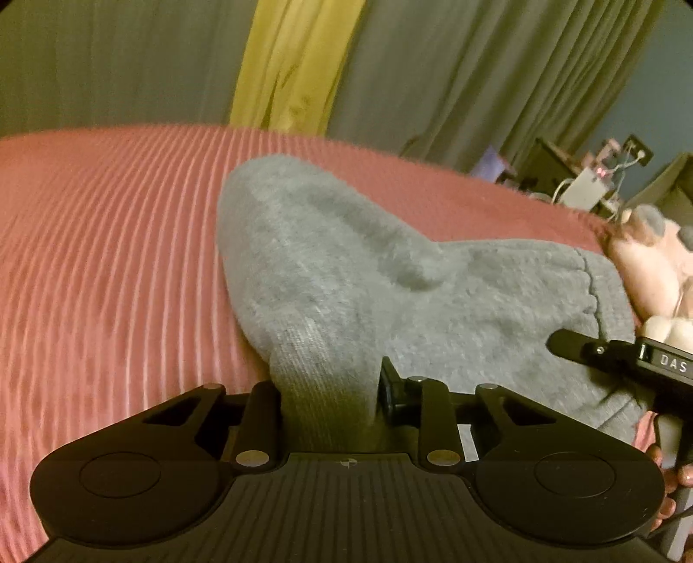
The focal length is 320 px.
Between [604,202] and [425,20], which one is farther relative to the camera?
[604,202]

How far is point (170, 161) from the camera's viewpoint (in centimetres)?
29.5

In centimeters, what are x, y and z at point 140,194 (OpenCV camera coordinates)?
(-20.0, -8.9, 25.2)

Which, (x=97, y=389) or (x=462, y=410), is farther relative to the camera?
(x=97, y=389)

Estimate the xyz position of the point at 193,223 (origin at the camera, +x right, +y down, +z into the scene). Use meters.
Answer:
(-0.136, -0.056, 0.254)

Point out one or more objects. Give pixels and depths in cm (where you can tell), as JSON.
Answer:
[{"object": "pink bed", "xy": [108, 260], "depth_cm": 20.3}, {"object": "grey pants", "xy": [347, 277]}, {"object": "pink soft toy", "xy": [650, 260]}]

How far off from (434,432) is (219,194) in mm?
288

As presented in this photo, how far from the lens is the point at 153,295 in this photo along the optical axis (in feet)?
0.667

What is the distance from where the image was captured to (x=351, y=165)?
40.2cm

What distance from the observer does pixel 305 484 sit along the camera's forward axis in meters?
0.054

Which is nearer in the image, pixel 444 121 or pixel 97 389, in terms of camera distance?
pixel 97 389

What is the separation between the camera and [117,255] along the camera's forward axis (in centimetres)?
20.9

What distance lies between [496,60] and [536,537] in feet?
4.212

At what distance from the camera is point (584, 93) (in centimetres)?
97.4

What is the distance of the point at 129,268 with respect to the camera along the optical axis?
20.7 centimetres

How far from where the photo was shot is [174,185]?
0.274m

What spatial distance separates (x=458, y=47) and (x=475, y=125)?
13.00 inches

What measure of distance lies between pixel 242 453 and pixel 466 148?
1327 millimetres
